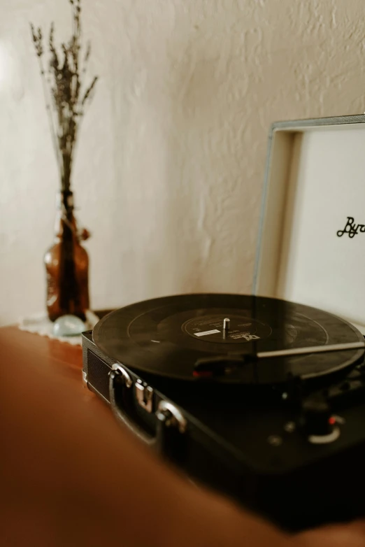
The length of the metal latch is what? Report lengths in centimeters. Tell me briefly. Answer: Somewhere around 3cm.
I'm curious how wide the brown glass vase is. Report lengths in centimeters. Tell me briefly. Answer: Close to 7cm.
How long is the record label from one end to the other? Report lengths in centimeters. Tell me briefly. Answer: Best guess, 10cm.
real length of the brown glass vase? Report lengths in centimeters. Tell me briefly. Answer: Best guess, 20cm.
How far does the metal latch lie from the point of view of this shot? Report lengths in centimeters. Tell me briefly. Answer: Around 73cm.
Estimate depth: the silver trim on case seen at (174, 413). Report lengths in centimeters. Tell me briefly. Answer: 69cm from the camera.
